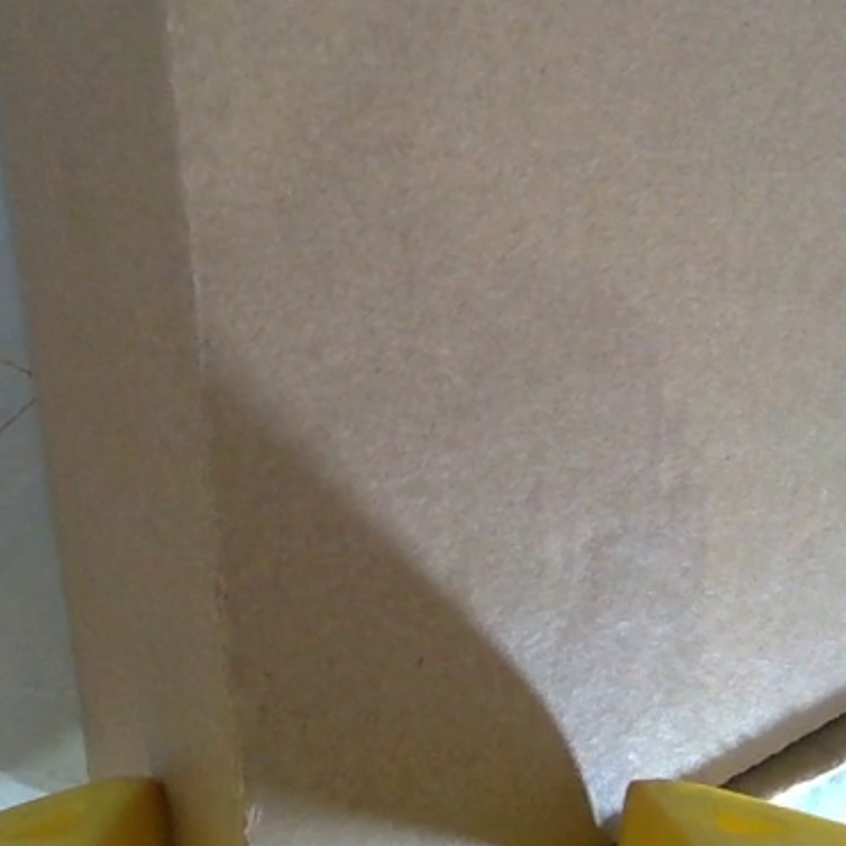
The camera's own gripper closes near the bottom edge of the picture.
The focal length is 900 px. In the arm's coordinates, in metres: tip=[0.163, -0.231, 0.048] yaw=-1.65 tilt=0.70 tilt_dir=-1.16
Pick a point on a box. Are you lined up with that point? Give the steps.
Box: at (553, 333)
Spot straight below the gripper: (393, 825)
Error right in the image ≈ 0.010 m
Error up in the image ≈ 0.050 m
Image right, in the arm's axes = (cos(yaw), sin(yaw)) = (cos(-1.65), sin(-1.65)) = (-0.079, -0.997)
Image up, in the arm's axes = (-sin(yaw), cos(yaw)) = (0.997, -0.079)
Move = error right × image right + error up × image up = 0.010 × (-0.079, -0.997) + 0.050 × (0.997, -0.079) = (0.049, -0.014) m
Target = tip + move = (0.163, -0.231) + (0.049, -0.014) = (0.212, -0.245) m
Distance to move = √(0.049² + (-0.014)²) = 0.051 m
Lined up (within 0.02 m)? 0.051 ≥ 0.02, so no
